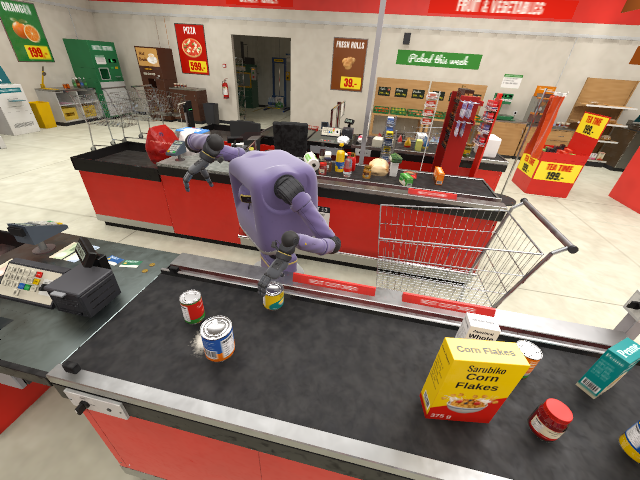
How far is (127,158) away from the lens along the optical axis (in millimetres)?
3162

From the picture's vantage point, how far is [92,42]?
23.580 ft

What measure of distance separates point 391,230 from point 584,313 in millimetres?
1842

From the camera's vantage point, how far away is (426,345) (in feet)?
3.535

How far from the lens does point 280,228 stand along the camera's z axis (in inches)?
56.46

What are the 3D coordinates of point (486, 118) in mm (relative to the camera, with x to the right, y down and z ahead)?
(1776, -1296, 3044)

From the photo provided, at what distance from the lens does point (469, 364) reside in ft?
2.330

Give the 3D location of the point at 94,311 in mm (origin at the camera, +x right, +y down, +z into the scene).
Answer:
(-869, 276, 1100)

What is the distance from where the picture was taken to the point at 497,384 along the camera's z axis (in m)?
0.748

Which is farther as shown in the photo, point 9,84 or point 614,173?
point 614,173

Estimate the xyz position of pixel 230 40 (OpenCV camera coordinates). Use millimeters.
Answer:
(-2320, -5172, 7397)

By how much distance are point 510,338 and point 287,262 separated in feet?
3.028

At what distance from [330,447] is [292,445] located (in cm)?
10.7

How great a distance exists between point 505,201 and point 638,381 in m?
4.157

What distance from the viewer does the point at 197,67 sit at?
7.884 meters

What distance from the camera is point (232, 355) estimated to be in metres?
0.992

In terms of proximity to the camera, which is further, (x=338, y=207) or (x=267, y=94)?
(x=267, y=94)

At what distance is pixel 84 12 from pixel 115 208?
27.182ft

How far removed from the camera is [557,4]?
19.218 feet

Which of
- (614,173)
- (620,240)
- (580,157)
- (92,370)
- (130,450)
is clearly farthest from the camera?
(614,173)

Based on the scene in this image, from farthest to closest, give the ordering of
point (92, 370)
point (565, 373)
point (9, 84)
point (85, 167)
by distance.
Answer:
point (9, 84) > point (85, 167) > point (565, 373) > point (92, 370)

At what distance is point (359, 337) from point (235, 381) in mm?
464

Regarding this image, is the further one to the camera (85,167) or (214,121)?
(214,121)
